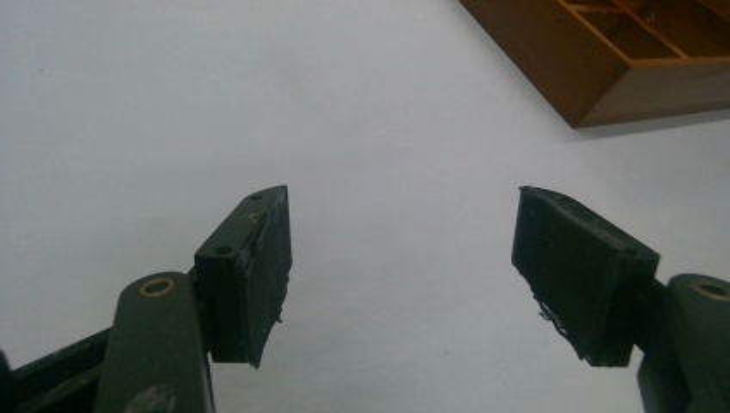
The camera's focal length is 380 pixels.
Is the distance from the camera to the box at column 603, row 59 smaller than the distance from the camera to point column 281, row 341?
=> Nope.
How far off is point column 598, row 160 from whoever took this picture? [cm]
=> 24.6 cm.
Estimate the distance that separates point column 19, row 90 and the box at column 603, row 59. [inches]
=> 12.5 in.
